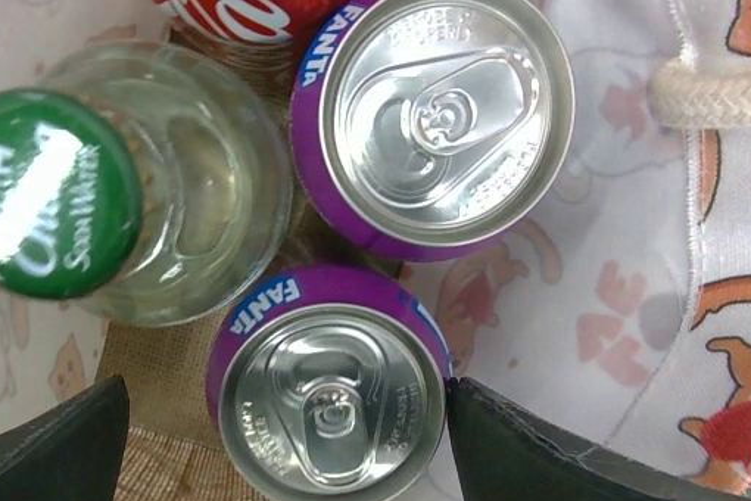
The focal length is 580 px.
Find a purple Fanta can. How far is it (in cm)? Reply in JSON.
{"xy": [432, 108], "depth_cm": 11.8}
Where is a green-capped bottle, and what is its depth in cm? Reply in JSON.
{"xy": [121, 186], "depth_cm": 7.2}
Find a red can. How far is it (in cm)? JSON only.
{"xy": [255, 24], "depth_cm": 12.4}
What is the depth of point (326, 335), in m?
0.139
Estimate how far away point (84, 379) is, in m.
0.229
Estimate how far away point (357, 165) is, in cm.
12.2
